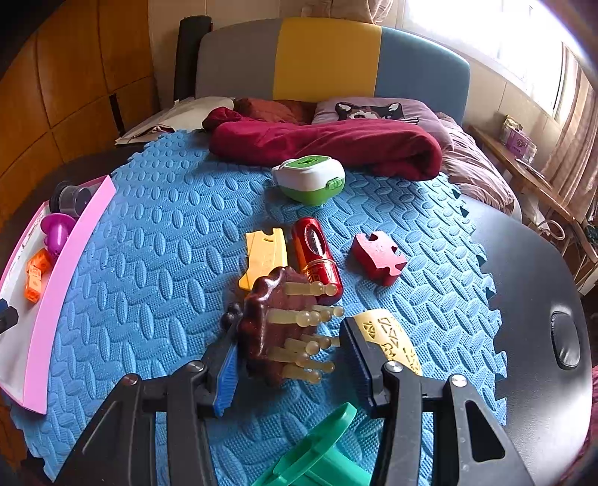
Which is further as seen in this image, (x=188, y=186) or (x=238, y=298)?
(x=188, y=186)

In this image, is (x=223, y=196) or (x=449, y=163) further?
(x=449, y=163)

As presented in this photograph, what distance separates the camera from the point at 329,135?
0.833ft

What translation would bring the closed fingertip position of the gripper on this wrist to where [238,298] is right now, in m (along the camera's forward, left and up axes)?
(0.034, 0.042, 0.009)

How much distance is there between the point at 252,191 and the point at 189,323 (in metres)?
0.156

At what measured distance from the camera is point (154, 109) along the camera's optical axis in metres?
1.005

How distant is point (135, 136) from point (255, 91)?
19.52 inches

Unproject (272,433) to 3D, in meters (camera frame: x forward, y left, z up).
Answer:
(0.108, 0.013, -0.102)

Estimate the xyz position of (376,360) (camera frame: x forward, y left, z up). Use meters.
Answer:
(0.082, -0.033, -0.040)

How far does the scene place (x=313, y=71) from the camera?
2.050ft

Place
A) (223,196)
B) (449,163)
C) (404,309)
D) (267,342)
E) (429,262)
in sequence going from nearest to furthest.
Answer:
(267,342) → (404,309) → (429,262) → (223,196) → (449,163)

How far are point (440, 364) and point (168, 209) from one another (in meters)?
0.295

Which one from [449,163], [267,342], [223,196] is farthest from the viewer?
[449,163]

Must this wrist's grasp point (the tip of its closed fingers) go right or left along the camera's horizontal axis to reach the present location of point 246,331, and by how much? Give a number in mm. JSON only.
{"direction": "left", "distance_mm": 23}

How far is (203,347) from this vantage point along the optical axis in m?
0.138

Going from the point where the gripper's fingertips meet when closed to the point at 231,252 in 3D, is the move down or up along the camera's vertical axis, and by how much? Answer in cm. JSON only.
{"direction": "up", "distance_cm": 4.3}

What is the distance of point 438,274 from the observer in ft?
0.606

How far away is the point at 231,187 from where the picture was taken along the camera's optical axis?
246mm

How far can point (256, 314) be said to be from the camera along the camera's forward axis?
100mm

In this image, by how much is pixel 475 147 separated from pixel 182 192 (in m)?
0.676

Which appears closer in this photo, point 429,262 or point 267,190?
point 429,262

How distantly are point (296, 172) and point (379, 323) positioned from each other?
140mm

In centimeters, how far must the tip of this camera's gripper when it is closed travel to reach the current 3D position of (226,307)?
5.8

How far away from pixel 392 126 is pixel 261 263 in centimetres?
25.8

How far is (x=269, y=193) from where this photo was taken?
0.786 feet

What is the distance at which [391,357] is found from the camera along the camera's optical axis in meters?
0.111

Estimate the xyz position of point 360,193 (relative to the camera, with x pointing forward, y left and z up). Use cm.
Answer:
(25.0, -7.6, 7.7)
